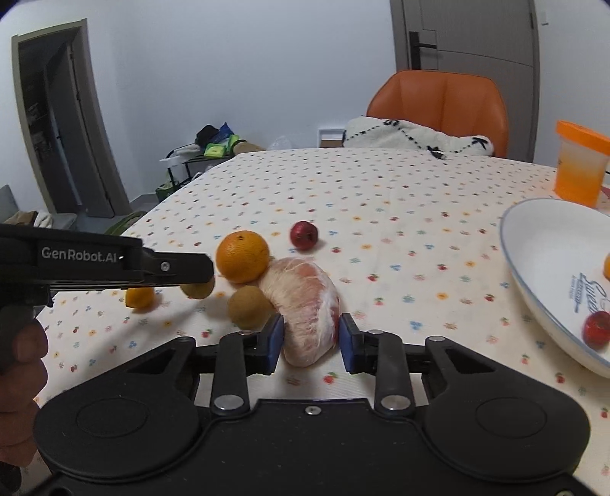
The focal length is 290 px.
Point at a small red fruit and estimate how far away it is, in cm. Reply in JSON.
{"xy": [304, 235], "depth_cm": 23.4}
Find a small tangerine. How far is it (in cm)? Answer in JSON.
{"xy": [140, 298], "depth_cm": 19.4}
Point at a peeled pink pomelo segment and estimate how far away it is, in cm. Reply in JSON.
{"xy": [305, 298], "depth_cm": 14.6}
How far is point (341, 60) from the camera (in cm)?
135.0
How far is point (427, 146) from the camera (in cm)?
73.0
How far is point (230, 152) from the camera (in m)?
1.686
